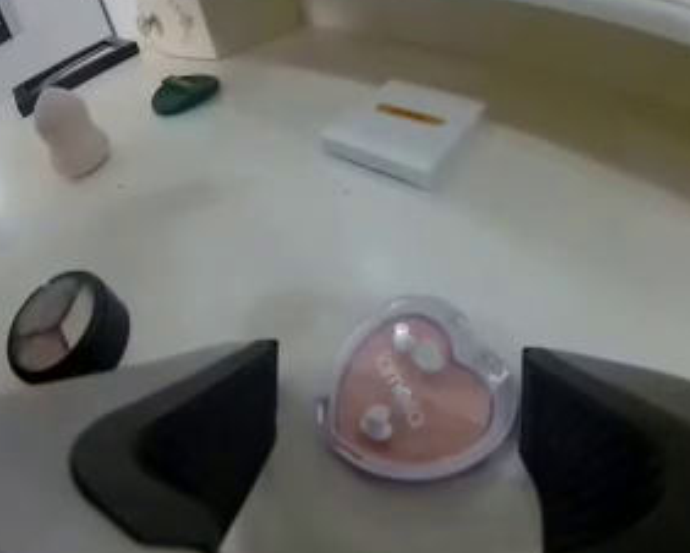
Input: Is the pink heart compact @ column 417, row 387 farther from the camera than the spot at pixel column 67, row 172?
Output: no
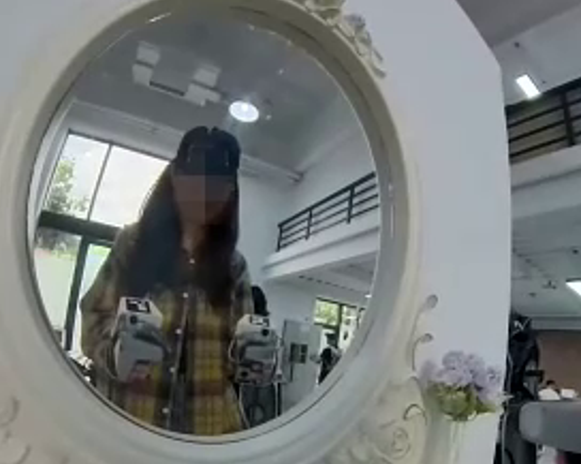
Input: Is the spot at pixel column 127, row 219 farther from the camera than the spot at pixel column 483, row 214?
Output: no
